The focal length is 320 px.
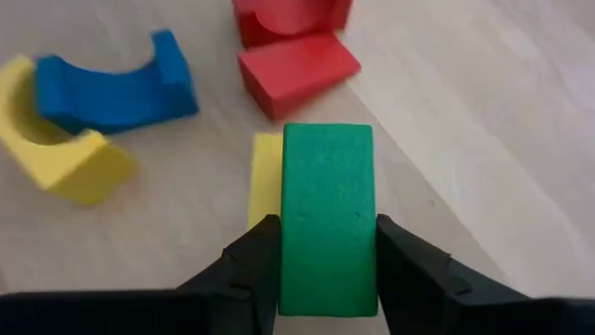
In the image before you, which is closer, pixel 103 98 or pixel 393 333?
pixel 393 333

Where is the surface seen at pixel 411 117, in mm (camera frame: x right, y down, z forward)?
(61, -26, 168)

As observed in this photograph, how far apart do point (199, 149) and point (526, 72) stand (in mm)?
186

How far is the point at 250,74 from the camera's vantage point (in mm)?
149

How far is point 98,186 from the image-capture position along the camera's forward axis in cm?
14.3

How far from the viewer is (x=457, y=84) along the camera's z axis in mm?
174

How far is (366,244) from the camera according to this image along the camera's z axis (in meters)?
0.097

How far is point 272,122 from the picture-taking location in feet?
0.539

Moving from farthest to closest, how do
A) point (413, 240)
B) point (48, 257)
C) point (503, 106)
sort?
1. point (503, 106)
2. point (48, 257)
3. point (413, 240)

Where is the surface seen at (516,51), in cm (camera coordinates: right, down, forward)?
(12.8, -6.8, 18.2)

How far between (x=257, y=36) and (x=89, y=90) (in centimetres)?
8.5

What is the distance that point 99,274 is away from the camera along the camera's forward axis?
0.464ft

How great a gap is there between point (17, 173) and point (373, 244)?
17.1cm

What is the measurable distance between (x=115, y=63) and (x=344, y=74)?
0.408ft

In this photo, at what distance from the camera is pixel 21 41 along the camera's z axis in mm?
176

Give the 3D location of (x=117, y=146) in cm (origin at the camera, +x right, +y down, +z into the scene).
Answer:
(-9.1, -1.1, 16.0)

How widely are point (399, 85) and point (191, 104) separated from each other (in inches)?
4.35

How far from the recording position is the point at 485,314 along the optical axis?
50 mm

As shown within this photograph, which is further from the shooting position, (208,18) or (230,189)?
(208,18)

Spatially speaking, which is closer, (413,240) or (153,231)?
(413,240)

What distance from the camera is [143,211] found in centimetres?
15.0

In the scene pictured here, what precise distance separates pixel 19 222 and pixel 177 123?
3.31 inches

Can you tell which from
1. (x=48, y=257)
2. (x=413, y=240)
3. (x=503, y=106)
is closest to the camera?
(x=413, y=240)
